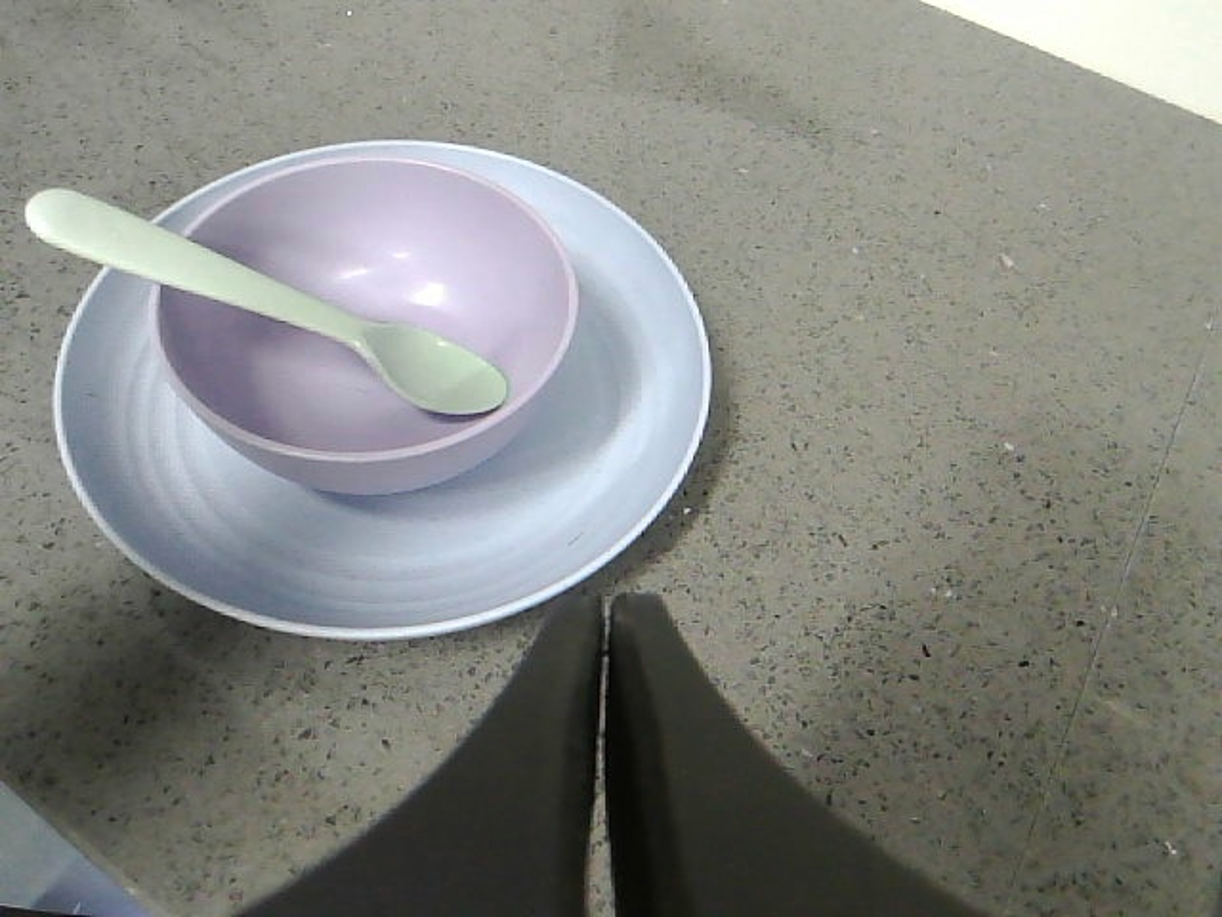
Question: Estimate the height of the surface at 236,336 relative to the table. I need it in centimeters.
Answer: Its height is 2.7 cm.

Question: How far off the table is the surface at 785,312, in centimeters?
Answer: It's 0.0 cm up.

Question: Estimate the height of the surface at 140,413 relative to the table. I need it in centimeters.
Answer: It's 1.7 cm up.

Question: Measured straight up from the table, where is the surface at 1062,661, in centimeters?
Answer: Its height is 0.0 cm.

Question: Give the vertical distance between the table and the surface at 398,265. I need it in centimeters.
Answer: It's 1.6 cm up.

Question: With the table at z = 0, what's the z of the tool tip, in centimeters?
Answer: I'd estimate 17.7 cm.

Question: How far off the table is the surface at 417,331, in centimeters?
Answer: Its height is 2.2 cm.

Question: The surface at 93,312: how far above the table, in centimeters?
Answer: It's 2.6 cm up.

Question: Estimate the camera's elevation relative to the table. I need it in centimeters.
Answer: It's 29.1 cm up.

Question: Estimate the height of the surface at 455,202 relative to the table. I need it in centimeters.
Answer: Its height is 3.6 cm.

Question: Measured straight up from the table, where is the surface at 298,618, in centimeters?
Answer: It's 1.9 cm up.

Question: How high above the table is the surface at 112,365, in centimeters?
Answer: It's 2.0 cm up.

